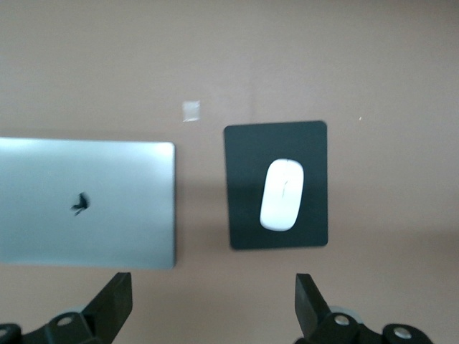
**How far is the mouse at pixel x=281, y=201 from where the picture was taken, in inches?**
roughly 17.8 inches

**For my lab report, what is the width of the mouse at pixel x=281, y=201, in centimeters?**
roughly 6.2 centimeters

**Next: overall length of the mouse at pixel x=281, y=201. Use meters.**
roughly 0.120 meters

